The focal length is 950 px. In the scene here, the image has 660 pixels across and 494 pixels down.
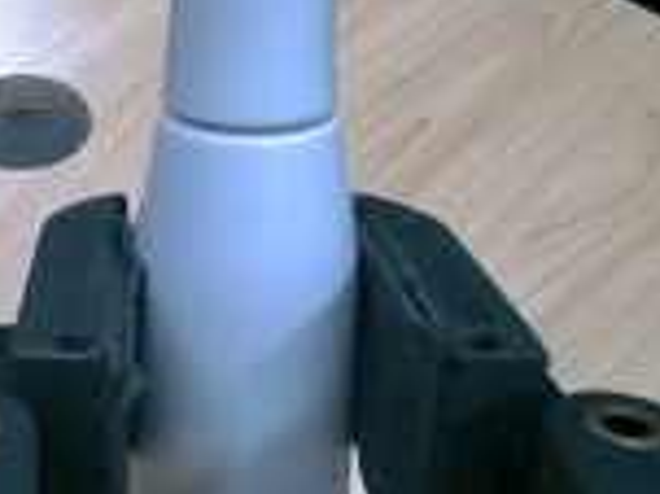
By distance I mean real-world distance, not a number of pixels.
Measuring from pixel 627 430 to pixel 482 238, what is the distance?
0.26m

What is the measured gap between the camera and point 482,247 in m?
0.33

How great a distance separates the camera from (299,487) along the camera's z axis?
9.8cm

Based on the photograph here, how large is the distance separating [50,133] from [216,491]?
26.3 cm

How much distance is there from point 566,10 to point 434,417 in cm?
38.0

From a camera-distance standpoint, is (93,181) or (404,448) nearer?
(404,448)

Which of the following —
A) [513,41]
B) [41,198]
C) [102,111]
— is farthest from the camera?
[513,41]

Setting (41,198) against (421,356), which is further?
(41,198)

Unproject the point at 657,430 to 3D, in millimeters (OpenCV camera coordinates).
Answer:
(24, 13, 76)

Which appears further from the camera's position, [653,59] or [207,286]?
[653,59]

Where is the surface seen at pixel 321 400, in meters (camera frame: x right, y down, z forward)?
(-0.001, 0.015, 0.097)

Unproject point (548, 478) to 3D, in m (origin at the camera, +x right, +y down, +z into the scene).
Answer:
(0.016, 0.017, 0.075)

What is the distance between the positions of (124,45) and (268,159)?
0.956 feet

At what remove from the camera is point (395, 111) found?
0.36 m

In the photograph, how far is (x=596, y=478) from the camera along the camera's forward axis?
0.229ft

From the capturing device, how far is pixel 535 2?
16.93 inches

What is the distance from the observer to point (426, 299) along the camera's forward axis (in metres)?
0.09

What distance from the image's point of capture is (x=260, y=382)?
0.09 metres

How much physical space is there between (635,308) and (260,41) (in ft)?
0.86

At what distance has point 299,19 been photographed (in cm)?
8.8

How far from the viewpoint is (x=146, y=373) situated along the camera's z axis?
9.5 centimetres

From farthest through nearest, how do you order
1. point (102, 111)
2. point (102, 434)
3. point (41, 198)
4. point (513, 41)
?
point (513, 41)
point (102, 111)
point (41, 198)
point (102, 434)
